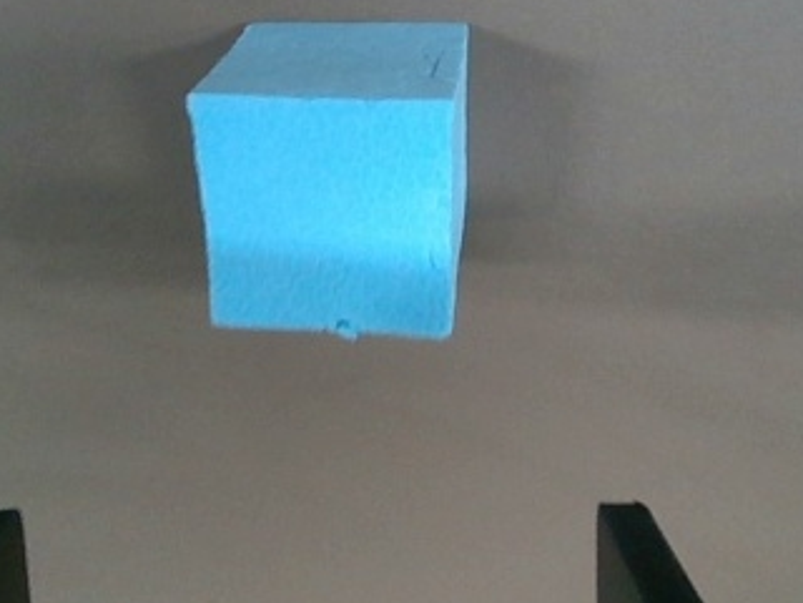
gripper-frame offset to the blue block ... 0.0 inches right, then 2.5 inches up, then 2.4 inches forward
